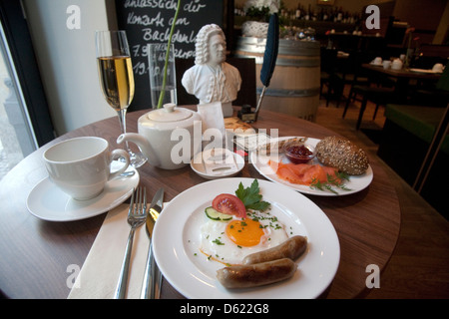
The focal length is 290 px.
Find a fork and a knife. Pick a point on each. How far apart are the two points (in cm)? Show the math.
Fork: pixel (134, 223), depth ≈ 40.6 cm
Knife: pixel (150, 257), depth ≈ 35.7 cm
Gap in the image plane ≈ 4.7 cm
Depth gap = 40.6 - 35.7 = 4.9 cm
Distance = √(gap in the image plane² + depth gap²) = √(4.7² + 4.9²) = 6.8 cm
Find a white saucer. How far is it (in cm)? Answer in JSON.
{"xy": [74, 208], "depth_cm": 42.2}
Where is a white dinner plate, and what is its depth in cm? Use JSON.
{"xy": [205, 271], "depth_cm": 33.9}
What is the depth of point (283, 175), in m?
0.519
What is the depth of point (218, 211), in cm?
43.0
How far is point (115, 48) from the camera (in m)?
0.590
